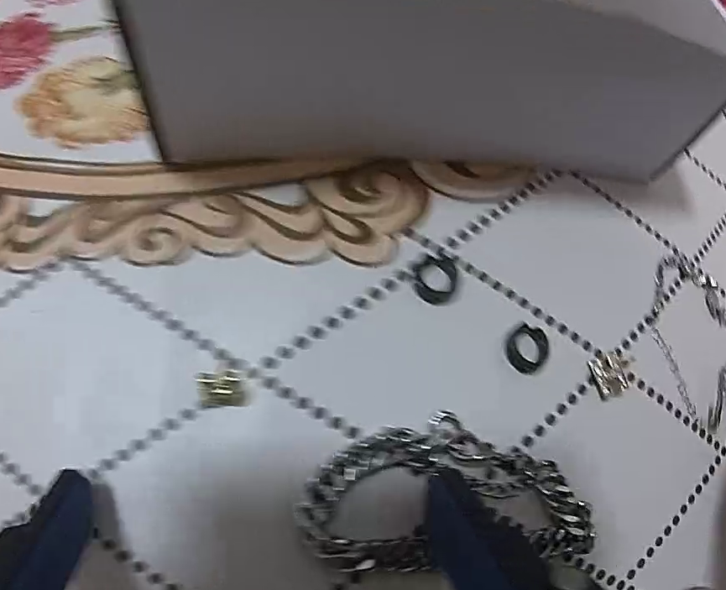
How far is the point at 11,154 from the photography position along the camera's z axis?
0.13 metres

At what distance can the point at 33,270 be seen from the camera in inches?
4.83

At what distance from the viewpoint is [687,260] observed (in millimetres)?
165

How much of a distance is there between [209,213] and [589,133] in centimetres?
11.7

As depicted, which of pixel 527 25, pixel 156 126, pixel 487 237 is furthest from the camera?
pixel 487 237

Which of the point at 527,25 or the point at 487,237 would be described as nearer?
the point at 527,25

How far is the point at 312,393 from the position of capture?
0.12m

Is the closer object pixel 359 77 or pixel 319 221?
pixel 359 77

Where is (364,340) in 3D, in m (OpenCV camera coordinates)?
(0.000, 0.012, 0.132)

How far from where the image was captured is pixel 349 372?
0.422 ft

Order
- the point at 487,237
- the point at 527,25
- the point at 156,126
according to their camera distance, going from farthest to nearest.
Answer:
the point at 487,237 > the point at 156,126 > the point at 527,25

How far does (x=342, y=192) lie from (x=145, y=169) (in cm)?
5.9

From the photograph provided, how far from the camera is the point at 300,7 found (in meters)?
0.10

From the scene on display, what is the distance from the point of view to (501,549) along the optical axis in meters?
0.08

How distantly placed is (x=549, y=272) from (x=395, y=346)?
0.06 m

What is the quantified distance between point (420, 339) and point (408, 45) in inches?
2.89

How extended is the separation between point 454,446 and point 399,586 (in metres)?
0.04

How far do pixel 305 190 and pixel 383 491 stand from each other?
85 millimetres

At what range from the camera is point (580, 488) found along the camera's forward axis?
12.9 cm

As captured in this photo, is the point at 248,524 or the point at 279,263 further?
the point at 279,263

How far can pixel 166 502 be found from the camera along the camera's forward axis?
109 millimetres

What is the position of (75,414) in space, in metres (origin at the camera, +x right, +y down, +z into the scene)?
(-0.071, 0.030, 0.112)

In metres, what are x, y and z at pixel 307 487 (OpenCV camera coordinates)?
(-0.012, 0.046, 0.117)
